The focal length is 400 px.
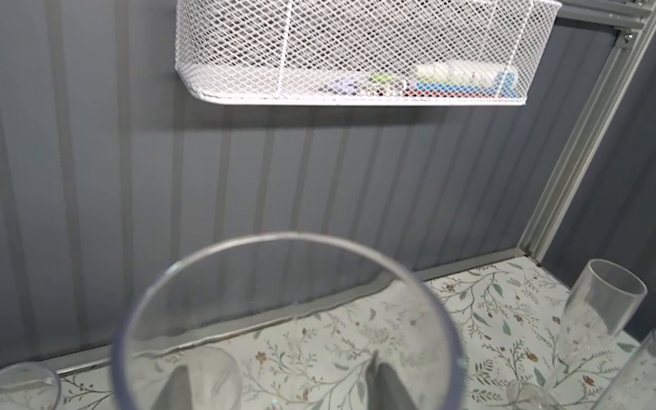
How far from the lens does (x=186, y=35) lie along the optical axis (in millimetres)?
298

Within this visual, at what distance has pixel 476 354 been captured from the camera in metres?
0.644

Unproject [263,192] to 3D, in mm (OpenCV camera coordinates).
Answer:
(-89, -17, 528)

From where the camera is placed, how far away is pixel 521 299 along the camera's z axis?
2.531 ft

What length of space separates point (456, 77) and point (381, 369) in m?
0.422

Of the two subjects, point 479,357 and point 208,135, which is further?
point 479,357

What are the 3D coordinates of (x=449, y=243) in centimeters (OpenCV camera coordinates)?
(22.8, 6.3, 81.4)

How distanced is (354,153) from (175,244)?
27.1 cm

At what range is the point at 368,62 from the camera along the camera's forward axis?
1.196 feet

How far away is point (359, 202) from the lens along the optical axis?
0.629 m

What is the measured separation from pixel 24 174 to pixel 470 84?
48.7 cm

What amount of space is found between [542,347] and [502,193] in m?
0.257

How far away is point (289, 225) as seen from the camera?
0.582 meters

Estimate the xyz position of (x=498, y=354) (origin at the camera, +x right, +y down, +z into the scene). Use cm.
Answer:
(24.7, 20.2, 65.4)

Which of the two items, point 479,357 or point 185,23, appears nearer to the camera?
point 185,23

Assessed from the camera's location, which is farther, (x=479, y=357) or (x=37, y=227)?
(x=479, y=357)

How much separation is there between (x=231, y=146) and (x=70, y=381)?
12.62 inches

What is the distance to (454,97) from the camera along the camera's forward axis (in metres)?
0.430

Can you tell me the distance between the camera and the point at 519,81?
484 millimetres

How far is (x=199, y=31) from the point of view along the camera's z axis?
273mm

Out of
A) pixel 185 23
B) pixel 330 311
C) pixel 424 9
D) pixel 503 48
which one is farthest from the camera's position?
pixel 503 48

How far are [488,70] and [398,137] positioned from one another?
0.539 ft

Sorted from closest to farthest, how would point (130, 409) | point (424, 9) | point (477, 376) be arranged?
1. point (130, 409)
2. point (424, 9)
3. point (477, 376)
